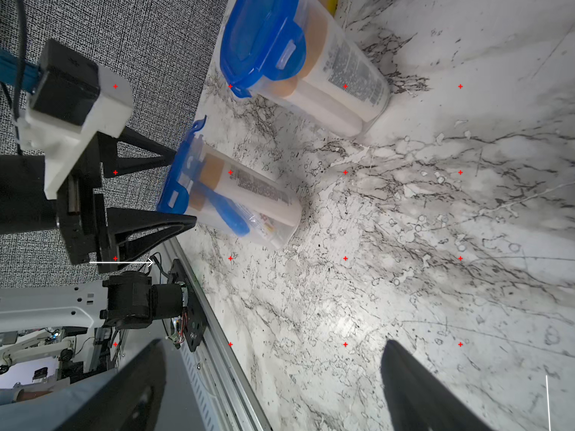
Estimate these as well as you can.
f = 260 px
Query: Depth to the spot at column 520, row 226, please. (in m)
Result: 0.18
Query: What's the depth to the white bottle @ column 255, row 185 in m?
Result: 0.26
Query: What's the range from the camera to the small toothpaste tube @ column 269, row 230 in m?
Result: 0.30
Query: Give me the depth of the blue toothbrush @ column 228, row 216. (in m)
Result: 0.25
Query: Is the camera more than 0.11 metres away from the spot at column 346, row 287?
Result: Yes
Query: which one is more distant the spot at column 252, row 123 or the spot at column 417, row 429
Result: spot at column 252, row 123
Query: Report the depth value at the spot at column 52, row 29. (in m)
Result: 0.49
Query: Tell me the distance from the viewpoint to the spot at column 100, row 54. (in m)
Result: 0.55
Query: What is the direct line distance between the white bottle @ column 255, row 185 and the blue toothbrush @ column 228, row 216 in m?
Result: 0.04
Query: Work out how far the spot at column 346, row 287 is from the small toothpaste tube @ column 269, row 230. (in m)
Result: 0.10
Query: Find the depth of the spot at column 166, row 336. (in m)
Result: 0.57
